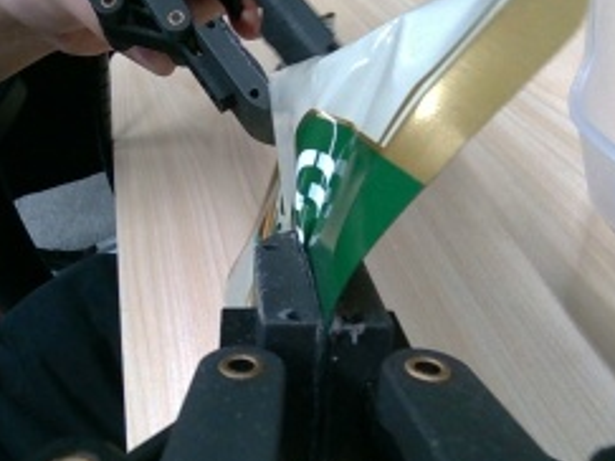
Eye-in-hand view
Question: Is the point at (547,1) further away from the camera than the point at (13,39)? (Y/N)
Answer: N.

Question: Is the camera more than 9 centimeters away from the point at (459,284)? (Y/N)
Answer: Y.

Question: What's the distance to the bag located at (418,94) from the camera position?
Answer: 7.0 centimeters.

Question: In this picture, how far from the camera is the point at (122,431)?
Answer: 28.4 centimeters.

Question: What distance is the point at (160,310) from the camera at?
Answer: 25.5 centimeters.

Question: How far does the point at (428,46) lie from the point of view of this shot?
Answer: 7.2 centimeters.

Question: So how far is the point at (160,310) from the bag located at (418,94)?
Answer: 21.0 centimeters.

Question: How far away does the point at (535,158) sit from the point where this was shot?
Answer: 23.9 centimeters.

